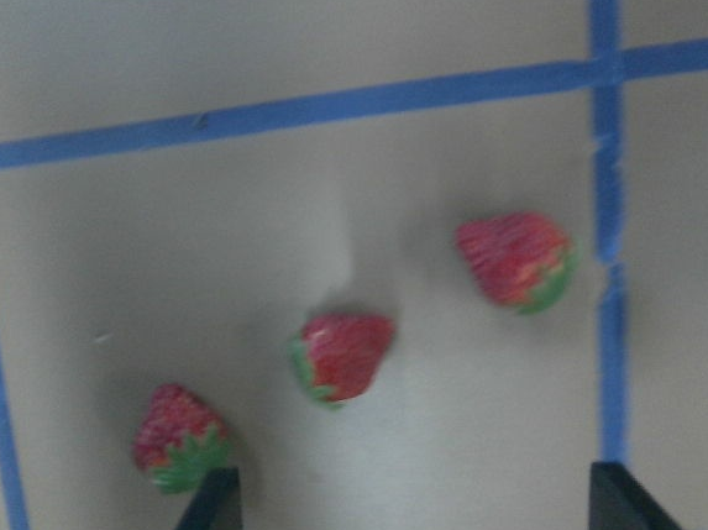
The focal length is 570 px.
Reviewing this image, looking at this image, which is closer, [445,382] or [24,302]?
[445,382]

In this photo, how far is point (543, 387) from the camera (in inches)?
7.96

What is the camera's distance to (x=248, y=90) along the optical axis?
0.201 m

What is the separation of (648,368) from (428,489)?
9.1 cm

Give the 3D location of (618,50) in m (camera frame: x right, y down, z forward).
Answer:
(0.084, -0.069, 0.182)

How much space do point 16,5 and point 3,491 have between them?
193 millimetres

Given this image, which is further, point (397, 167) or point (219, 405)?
point (219, 405)

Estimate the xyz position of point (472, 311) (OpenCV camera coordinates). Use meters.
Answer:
(0.042, 0.017, 0.202)

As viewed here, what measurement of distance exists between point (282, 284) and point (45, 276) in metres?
0.094

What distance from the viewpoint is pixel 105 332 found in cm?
22.5

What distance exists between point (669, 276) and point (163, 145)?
7.15 inches

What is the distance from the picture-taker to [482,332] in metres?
0.202

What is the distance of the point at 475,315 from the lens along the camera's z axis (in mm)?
202

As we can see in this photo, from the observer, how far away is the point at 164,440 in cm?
19.9

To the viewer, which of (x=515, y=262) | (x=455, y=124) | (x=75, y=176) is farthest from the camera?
(x=75, y=176)

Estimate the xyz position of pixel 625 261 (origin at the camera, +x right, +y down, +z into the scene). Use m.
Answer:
(0.092, -0.001, 0.192)

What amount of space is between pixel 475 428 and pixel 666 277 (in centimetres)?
8.4

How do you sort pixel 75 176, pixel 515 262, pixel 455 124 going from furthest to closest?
pixel 75 176, pixel 455 124, pixel 515 262

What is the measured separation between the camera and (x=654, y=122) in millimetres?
184

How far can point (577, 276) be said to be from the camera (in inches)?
7.66

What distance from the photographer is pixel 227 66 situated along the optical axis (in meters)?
0.201

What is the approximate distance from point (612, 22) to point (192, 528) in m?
0.185

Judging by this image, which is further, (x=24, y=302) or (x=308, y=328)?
(x=24, y=302)
